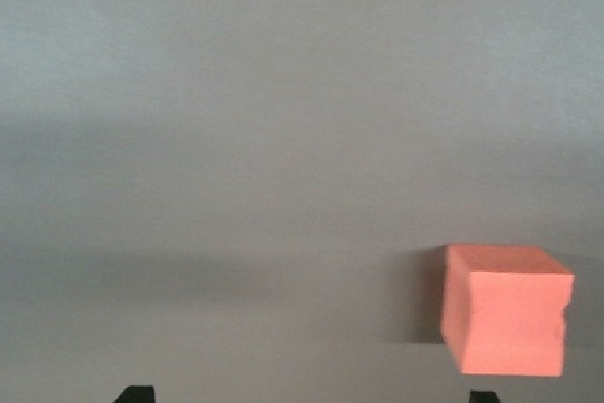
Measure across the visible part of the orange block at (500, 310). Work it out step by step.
True size ≈ 7.7 cm
Edge pixels: (442, 308), (565, 313)
Size in pixels = √((565 - 442)² + (313 - 308)²) = 123 px
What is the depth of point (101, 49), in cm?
31.9
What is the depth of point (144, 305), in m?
0.355
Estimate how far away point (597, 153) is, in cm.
33.4
